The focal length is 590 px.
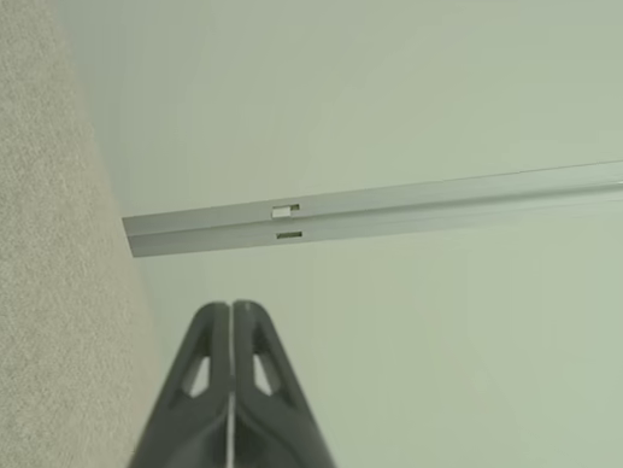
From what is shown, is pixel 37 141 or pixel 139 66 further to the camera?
pixel 139 66

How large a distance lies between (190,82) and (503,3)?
0.342 m

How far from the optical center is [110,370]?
35.6cm

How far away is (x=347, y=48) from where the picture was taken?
66.2cm

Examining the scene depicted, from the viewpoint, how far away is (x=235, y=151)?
0.732 meters

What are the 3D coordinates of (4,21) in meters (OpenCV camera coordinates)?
(-0.147, -0.104, 0.274)

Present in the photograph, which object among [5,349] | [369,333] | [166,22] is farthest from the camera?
[369,333]

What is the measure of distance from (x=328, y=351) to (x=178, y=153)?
364 millimetres

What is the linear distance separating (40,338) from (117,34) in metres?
0.479

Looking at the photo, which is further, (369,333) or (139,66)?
(369,333)

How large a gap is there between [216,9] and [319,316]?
430 millimetres

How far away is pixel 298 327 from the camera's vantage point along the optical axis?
0.862 metres

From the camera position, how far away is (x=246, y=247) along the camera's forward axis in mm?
797

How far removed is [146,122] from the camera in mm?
709

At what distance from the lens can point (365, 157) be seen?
728 mm

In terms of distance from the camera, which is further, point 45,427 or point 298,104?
point 298,104

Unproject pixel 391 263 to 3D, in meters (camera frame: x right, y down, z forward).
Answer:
(0.103, 0.041, 0.805)

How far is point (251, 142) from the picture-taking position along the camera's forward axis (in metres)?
0.726

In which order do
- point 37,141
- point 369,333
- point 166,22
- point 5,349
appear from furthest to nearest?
point 369,333, point 166,22, point 37,141, point 5,349

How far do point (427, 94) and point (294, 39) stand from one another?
0.159 metres

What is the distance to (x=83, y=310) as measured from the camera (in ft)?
1.065

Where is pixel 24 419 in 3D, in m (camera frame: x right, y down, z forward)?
(-0.127, 0.083, 0.242)

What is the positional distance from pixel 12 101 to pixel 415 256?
606 millimetres
